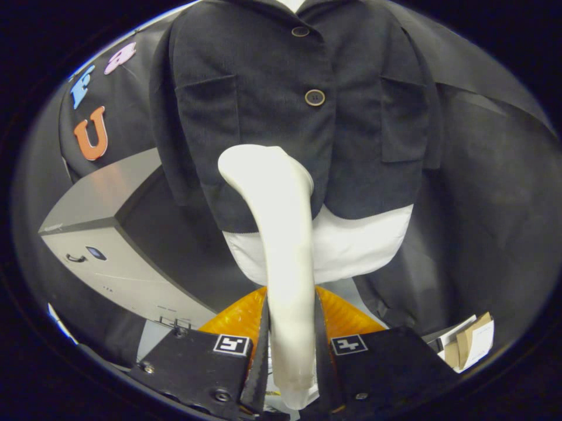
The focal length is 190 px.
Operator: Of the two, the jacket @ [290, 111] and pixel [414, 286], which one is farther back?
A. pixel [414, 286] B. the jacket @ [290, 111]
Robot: A. pixel [414, 286]
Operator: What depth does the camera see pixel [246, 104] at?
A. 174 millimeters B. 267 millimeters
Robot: A. 174 millimeters
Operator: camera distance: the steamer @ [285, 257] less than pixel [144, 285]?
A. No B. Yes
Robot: B. Yes
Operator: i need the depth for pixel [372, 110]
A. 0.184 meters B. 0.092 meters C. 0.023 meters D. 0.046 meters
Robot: A. 0.184 meters
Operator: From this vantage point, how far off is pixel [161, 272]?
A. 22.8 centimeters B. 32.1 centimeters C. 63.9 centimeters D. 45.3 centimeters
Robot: A. 22.8 centimeters
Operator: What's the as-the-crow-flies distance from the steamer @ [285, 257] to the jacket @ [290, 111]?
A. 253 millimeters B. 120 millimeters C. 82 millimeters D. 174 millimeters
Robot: D. 174 millimeters
